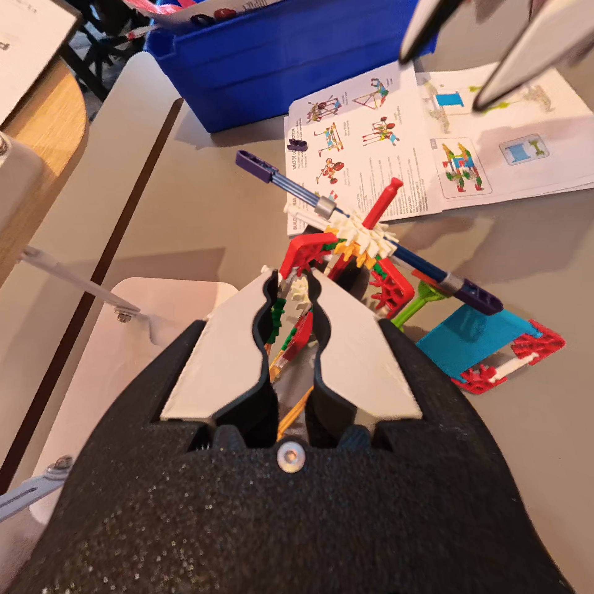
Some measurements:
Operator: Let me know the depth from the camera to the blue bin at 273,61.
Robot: Looking through the camera, the blue bin at 273,61 is about 26.7 cm away.
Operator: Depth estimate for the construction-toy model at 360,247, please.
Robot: The distance from the camera to the construction-toy model at 360,247 is 12.6 cm.
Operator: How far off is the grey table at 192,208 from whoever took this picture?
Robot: From the lens, the grey table at 192,208 is about 30.5 cm away.
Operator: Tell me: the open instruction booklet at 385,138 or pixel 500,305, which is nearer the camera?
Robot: Between pixel 500,305 and the open instruction booklet at 385,138, the nearer to the camera turns out to be pixel 500,305.
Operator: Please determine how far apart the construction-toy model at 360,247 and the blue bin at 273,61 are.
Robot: The real-world distance between the construction-toy model at 360,247 and the blue bin at 273,61 is approximately 27.5 cm.
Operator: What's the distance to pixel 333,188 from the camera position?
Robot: The range from the camera to pixel 333,188 is 26.0 cm.
